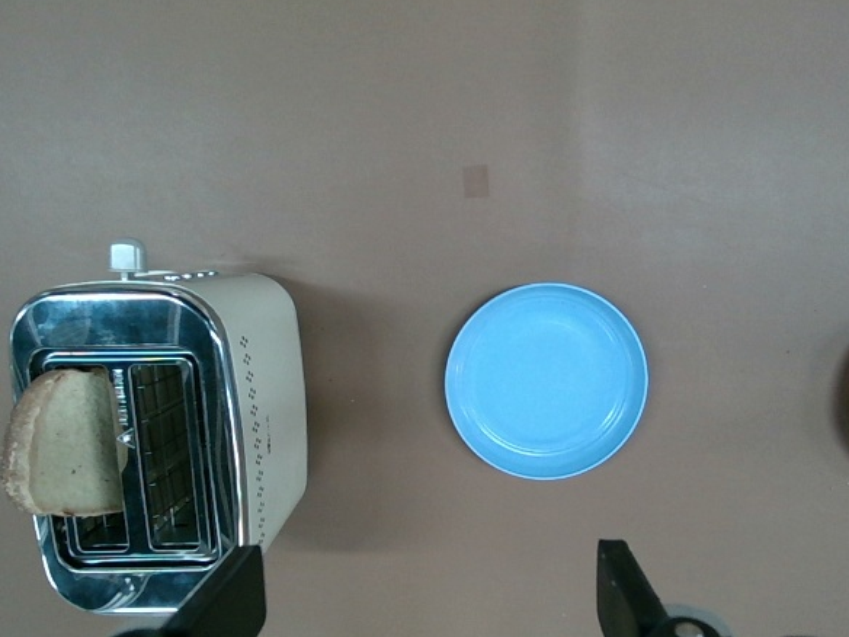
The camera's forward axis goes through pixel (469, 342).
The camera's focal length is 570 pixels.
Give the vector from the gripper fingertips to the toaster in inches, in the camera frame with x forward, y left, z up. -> (8.5, 6.8, 2.2)
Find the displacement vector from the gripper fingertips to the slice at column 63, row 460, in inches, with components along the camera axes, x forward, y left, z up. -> (8.1, 10.2, -0.6)
